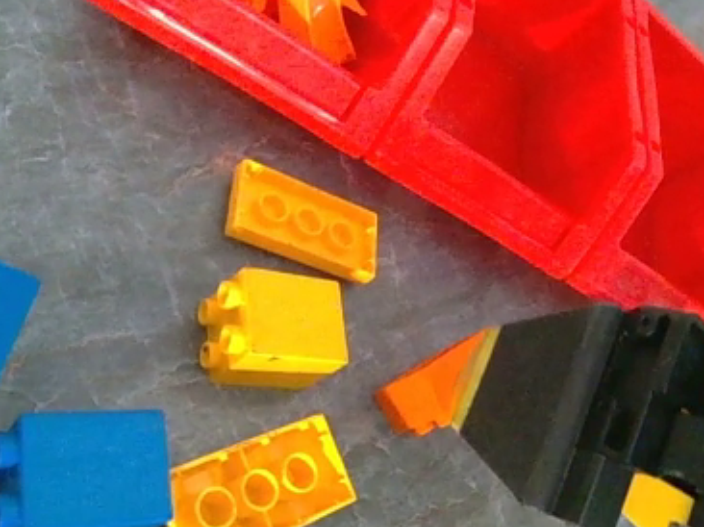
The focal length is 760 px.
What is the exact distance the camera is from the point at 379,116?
0.311 m

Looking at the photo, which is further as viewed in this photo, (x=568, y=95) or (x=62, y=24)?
(x=568, y=95)

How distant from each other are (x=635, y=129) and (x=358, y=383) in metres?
0.183

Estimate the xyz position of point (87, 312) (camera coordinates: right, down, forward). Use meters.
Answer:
(-0.087, 0.016, 0.253)

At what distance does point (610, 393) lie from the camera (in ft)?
0.652

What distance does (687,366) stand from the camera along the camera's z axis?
193 mm

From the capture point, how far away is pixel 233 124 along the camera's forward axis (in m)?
0.323

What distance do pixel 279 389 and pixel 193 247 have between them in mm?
62

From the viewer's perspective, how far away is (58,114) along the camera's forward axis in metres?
0.279

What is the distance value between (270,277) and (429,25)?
12.3cm

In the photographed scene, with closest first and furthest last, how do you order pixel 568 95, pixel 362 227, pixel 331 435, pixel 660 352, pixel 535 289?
pixel 660 352
pixel 331 435
pixel 362 227
pixel 535 289
pixel 568 95

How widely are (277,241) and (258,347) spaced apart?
0.059m

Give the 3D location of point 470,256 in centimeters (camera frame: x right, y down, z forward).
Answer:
(5.9, -0.3, 37.5)

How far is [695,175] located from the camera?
18.69 inches

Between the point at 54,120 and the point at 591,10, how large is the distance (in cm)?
30.1

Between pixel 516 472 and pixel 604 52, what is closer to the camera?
pixel 516 472

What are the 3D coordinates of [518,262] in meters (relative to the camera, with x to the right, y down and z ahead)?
(0.088, 0.000, 0.395)

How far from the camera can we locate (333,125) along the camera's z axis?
30.9cm

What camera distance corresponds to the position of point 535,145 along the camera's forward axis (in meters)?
0.423

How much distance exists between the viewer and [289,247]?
0.976ft

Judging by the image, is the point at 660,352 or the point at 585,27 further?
the point at 585,27

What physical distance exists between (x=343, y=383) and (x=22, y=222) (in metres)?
0.129

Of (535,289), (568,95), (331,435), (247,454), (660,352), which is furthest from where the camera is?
(568,95)
